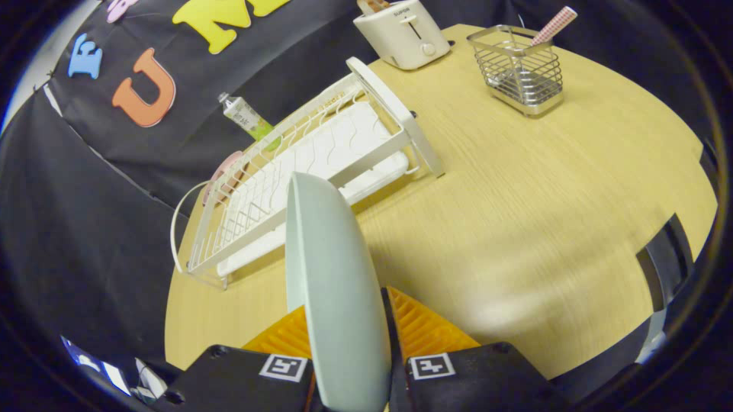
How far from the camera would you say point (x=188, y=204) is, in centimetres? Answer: 91.8 centimetres
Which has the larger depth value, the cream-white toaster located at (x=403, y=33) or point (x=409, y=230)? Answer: the cream-white toaster located at (x=403, y=33)
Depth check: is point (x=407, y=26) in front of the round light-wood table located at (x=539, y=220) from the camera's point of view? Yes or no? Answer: no
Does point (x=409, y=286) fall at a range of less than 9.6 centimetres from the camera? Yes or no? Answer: no
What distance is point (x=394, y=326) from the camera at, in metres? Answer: 0.101 metres
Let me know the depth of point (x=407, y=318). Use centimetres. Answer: 10.8 centimetres
